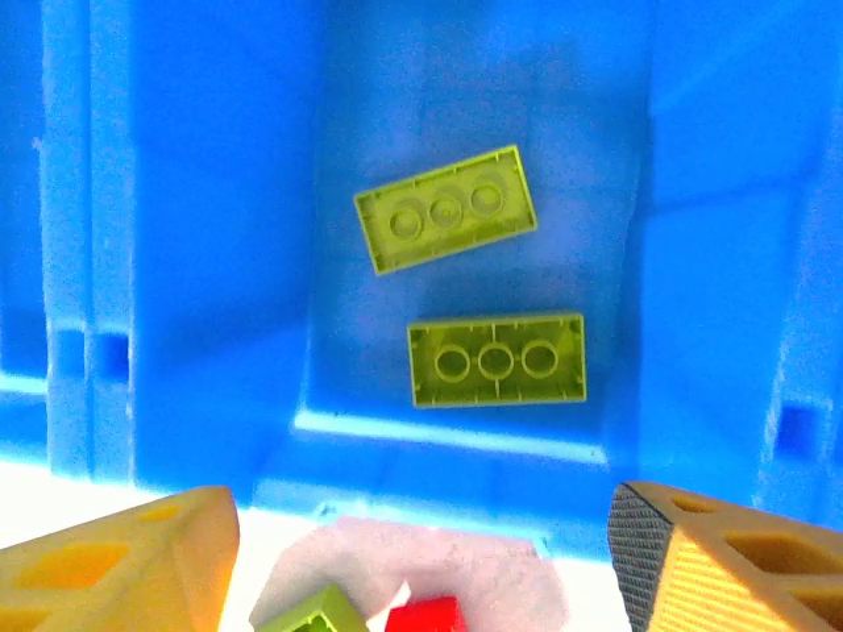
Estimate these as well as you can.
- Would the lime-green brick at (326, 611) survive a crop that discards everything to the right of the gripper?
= yes
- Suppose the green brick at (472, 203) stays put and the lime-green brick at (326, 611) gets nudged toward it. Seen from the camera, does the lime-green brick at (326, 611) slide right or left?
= right
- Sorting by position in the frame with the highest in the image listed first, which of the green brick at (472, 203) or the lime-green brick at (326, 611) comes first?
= the green brick
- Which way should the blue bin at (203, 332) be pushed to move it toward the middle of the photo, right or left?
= right
